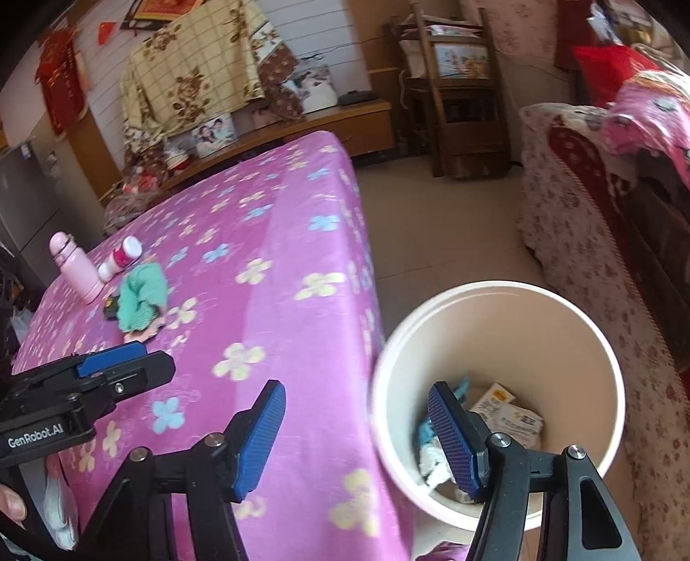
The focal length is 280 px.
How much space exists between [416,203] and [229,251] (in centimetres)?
97.1

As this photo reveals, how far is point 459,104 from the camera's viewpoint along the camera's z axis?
1.096 metres

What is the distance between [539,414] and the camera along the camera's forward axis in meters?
0.320

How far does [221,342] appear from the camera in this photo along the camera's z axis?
214 mm

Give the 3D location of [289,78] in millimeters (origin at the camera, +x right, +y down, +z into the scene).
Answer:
(-293, -1057, 1146)

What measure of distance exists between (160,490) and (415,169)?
5.110ft

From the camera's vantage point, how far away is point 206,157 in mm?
1339

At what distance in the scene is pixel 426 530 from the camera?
33.2cm

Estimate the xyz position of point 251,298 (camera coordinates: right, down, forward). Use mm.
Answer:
(-85, 15, 244)

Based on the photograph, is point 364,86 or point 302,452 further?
point 364,86

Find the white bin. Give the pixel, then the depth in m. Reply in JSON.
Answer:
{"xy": [590, 335], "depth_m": 0.207}

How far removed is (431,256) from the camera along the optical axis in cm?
87.7

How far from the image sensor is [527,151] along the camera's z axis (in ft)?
1.929

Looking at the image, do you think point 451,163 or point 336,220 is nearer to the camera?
point 336,220

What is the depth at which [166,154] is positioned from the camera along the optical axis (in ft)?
4.181

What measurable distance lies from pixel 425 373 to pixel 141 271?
38.6 cm

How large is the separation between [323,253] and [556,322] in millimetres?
273

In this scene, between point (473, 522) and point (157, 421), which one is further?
point (157, 421)
